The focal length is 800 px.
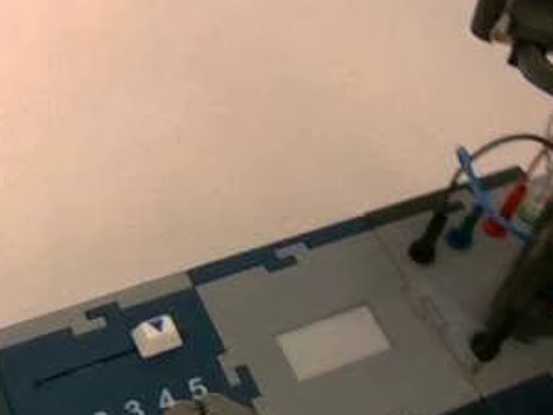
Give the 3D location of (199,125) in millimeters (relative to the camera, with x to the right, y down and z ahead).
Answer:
(-55, -56, 561)

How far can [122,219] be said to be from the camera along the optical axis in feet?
1.646

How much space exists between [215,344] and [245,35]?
0.323 m

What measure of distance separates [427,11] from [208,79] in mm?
195

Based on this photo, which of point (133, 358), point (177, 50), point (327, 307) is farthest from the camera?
point (177, 50)

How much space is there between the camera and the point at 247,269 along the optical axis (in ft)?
1.284

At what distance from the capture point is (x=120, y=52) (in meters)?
0.591

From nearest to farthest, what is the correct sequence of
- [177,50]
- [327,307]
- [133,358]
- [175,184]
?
[133,358], [327,307], [175,184], [177,50]

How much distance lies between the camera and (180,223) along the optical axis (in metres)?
0.507

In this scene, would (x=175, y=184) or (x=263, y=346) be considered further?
(x=175, y=184)

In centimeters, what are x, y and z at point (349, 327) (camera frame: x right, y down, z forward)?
(3.3, 5.7, 38.2)

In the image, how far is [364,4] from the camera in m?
0.667

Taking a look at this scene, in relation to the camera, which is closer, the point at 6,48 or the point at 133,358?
the point at 133,358

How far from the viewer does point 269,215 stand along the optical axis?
0.524 meters

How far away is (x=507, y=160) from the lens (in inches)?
23.18

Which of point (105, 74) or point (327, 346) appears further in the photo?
point (105, 74)

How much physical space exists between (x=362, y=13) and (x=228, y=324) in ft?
1.194

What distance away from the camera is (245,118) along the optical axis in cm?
57.2

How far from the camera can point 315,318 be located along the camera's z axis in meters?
0.381

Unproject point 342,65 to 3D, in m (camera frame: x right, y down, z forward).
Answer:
(0.046, -0.104, 0.621)

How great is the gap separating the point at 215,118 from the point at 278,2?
0.135 metres

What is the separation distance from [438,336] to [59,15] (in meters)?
0.385

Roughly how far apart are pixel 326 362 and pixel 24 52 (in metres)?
0.346
